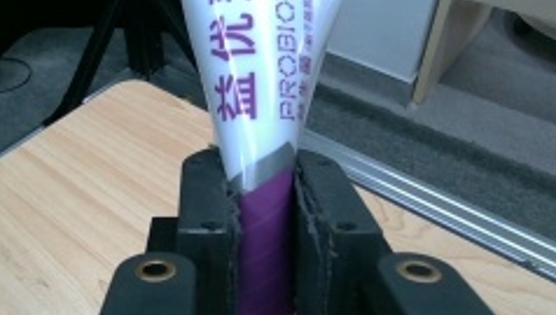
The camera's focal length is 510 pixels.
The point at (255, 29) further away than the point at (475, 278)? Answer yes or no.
no
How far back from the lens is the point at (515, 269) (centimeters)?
35.8cm
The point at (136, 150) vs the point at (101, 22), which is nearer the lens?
the point at (136, 150)
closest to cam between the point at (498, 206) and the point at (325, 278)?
the point at (325, 278)
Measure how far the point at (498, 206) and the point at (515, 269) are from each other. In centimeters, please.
92.5cm
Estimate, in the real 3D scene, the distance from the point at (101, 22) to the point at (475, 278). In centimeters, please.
125.4cm
